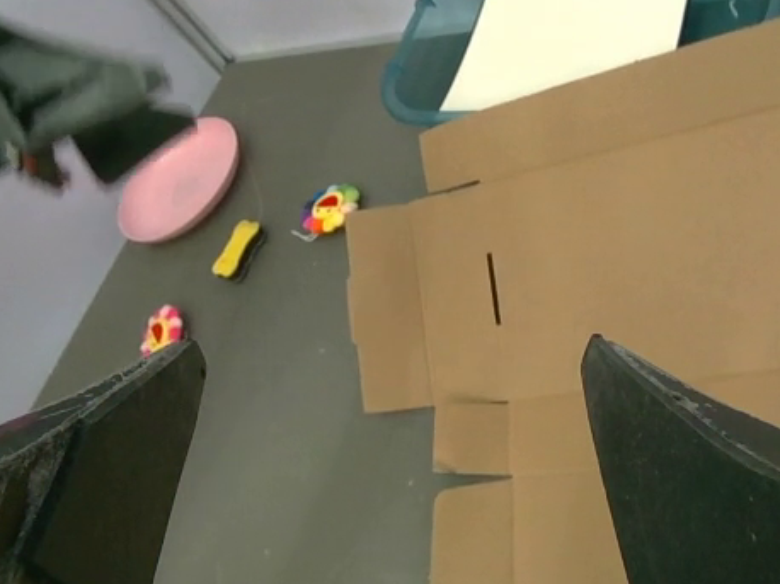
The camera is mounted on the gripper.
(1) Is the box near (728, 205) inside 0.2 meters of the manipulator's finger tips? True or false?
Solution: false
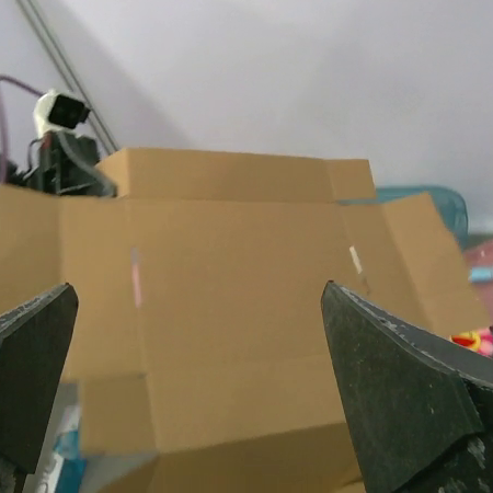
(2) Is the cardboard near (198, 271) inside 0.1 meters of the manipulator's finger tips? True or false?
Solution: false
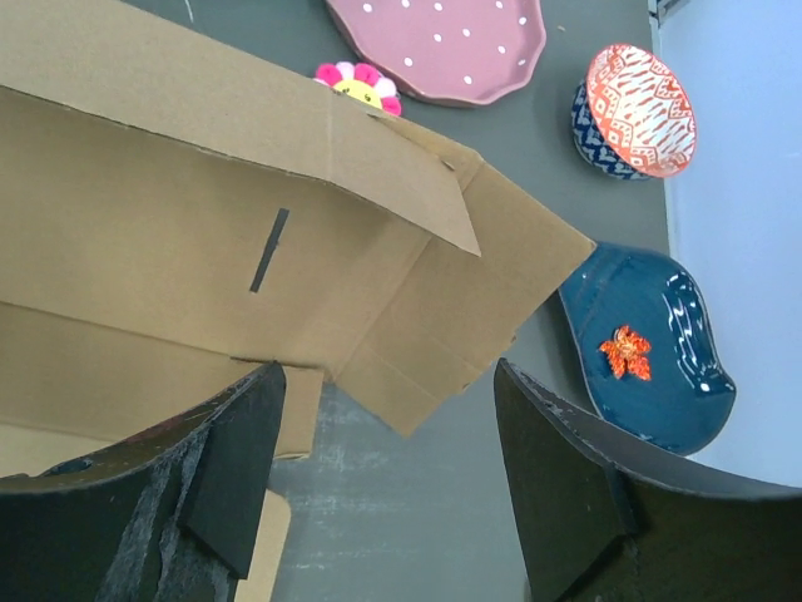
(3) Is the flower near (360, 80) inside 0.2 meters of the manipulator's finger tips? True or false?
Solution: false
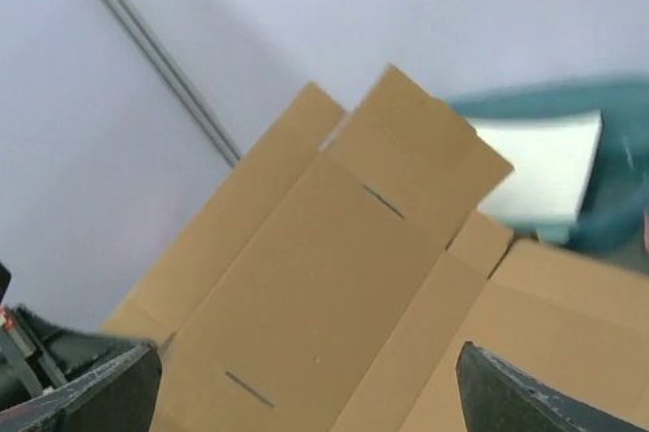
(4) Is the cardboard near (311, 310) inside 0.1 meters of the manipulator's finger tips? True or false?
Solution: false
